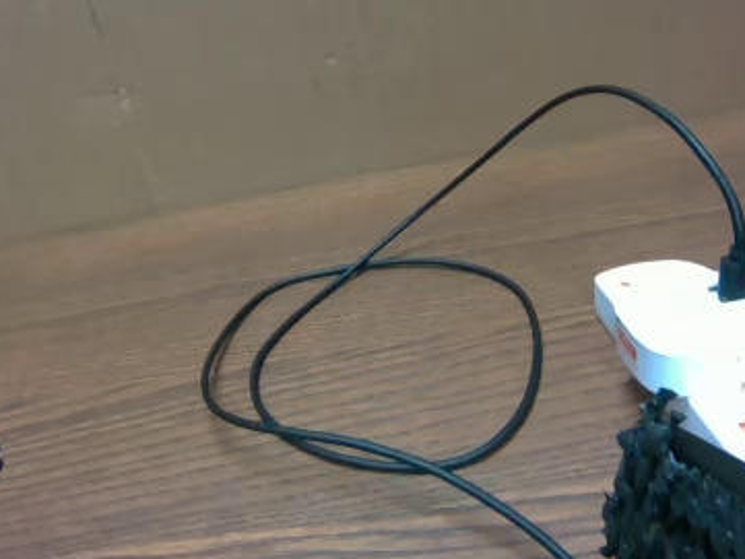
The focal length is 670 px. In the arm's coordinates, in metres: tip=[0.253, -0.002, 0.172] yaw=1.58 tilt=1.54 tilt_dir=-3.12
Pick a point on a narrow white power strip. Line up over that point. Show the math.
Narrow white power strip: at (704, 347)
Spot straight below the gripper: below the picture
Offset right in the picture ≈ 0.143 m
Offset up in the picture ≈ 0.156 m
Picture right, in the arm's axes = (cos(yaw), sin(yaw)) = (cos(1.58), sin(1.58)) = (-0.009, 1.000)
Picture up, in the arm's axes = (-sin(yaw), cos(yaw)) = (-1.000, -0.009)
Move = offset right * picture right + offset up * picture up = 0.143 * (-0.009, 1.000) + 0.156 * (-1.000, -0.009) = (-0.157, 0.142) m
Target = tip + move = (0.253, -0.002) + (-0.157, 0.142) = (0.096, 0.140) m
Length of the move = sqrt((-0.157)^2 + 0.142^2) = 0.212 m
Lined up to begin with (within 0.02 m)? 0.212 >= 0.02, so no
